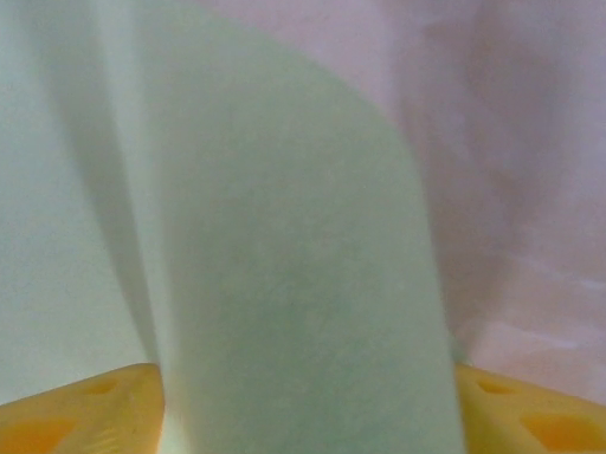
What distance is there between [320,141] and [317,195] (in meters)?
0.010

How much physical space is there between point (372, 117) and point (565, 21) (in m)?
0.036

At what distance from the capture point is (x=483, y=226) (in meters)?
0.088

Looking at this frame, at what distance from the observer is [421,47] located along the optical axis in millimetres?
82

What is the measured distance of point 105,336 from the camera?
0.104 meters

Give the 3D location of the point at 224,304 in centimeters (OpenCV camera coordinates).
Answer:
(-1.6, 1.6, 9.4)

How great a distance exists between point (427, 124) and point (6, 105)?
8.6 centimetres

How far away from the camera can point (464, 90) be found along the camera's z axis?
0.083 meters

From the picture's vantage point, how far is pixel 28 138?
9.6 centimetres

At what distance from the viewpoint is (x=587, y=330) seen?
8.9 centimetres

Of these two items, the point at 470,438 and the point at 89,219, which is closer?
the point at 470,438

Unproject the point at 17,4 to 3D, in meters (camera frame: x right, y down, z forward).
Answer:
(-0.057, -0.045, 0.090)

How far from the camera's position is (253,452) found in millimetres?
98

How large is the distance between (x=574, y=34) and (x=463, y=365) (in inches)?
2.44

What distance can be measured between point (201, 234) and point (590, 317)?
0.076 metres

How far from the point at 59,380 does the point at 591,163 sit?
0.395 ft

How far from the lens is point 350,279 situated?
8.9 centimetres

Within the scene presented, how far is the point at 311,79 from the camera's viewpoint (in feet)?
0.276

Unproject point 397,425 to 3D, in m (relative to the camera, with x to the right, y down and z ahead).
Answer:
(0.018, 0.038, 0.091)
